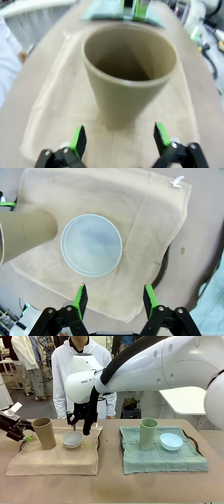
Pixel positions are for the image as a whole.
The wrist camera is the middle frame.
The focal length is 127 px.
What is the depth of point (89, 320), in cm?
34.6
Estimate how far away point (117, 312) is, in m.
0.30
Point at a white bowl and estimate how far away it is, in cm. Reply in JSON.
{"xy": [91, 245], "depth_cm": 26.2}
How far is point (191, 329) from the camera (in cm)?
7.0
